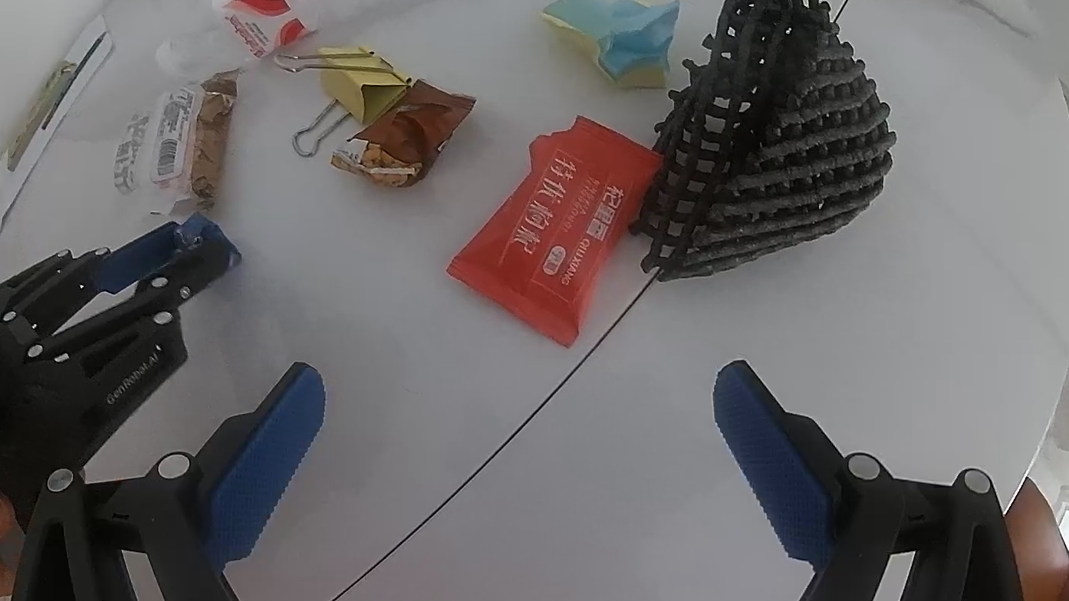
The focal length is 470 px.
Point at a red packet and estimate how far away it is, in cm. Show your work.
Position in the image: (557, 221)
Endpoints: (507, 312), (608, 128)
Span in pixels = sqrt((608 - 507)**2 + (312 - 128)**2) = 210 px
Actual span ~ 8.1 cm
Depth = focal length * actual span / span in pixels = 470 * 8.1 / 210 = 18.1 cm
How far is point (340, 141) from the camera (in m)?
0.228
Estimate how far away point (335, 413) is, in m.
0.178
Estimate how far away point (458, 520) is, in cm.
15.6
